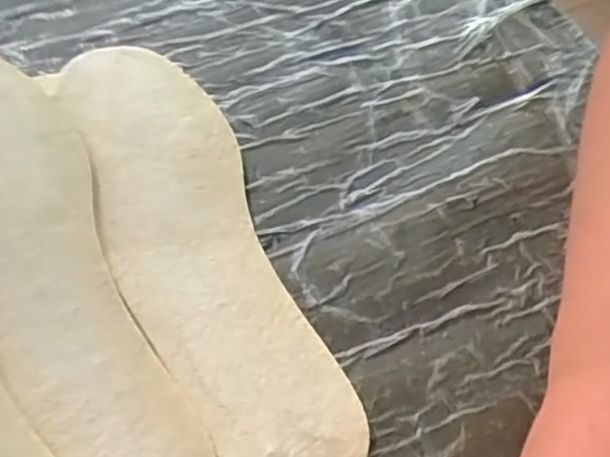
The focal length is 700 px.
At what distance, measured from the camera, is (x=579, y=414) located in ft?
0.731

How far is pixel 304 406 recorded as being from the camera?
0.290 meters

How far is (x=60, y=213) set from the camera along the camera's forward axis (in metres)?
0.317

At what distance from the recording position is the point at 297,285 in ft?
1.090

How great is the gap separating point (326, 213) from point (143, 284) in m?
0.100

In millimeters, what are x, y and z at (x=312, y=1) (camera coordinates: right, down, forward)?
(5, -143, 444)

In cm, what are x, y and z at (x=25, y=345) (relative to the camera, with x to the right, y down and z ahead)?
(-11.1, 4.7, 27.5)

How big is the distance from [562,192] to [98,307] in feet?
0.772

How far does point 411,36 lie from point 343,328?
19.9 centimetres

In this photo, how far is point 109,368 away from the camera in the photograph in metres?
0.279

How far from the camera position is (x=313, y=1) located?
1.457 feet

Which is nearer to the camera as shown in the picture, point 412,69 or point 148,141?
point 148,141

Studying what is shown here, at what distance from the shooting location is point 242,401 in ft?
0.940

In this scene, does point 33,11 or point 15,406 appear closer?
point 15,406

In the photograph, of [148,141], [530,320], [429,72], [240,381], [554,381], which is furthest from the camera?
[429,72]

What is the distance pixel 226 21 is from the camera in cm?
42.5

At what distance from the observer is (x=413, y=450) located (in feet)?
0.950

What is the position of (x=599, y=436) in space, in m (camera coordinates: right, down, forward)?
(0.090, 0.064, 0.213)

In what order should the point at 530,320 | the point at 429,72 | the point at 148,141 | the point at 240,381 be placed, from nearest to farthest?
the point at 240,381 → the point at 530,320 → the point at 148,141 → the point at 429,72

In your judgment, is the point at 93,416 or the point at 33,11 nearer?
the point at 93,416

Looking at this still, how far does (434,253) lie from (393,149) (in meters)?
0.068

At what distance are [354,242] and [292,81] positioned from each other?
11.2cm

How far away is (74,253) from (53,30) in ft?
0.566
